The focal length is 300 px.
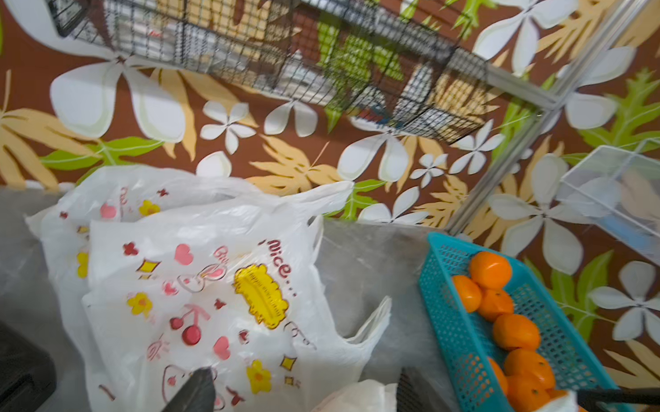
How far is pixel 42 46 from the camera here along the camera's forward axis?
1.237 ft

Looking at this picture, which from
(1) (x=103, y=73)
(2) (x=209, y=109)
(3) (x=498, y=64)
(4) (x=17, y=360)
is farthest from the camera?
(3) (x=498, y=64)

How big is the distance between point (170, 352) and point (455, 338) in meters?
0.431

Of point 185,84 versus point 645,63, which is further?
point 645,63

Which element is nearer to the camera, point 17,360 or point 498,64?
point 17,360

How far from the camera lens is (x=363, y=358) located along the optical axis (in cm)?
44.8

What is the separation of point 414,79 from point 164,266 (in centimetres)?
53.7

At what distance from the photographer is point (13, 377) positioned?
231 mm

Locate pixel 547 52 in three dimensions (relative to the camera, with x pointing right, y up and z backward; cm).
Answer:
(45.9, 30.4, -69.2)

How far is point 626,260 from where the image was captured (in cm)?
63.3

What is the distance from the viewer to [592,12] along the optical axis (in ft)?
2.211

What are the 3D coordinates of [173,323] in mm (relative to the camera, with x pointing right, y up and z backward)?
(-201, -141, -363)

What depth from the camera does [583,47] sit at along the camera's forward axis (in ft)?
2.359

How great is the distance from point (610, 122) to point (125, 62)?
92.0cm

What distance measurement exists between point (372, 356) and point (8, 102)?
647 millimetres

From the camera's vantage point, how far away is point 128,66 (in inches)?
16.82

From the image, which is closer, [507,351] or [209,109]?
[209,109]

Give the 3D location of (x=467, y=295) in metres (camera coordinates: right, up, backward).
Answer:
(0.274, -0.170, -0.626)

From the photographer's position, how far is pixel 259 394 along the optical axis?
1.175ft

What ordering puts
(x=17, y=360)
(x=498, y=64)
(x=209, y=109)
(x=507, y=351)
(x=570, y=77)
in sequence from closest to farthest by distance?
(x=17, y=360) < (x=209, y=109) < (x=507, y=351) < (x=498, y=64) < (x=570, y=77)

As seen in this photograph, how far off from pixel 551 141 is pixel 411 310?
53.0 cm

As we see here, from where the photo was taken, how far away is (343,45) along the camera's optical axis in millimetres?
517

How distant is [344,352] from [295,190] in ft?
1.148
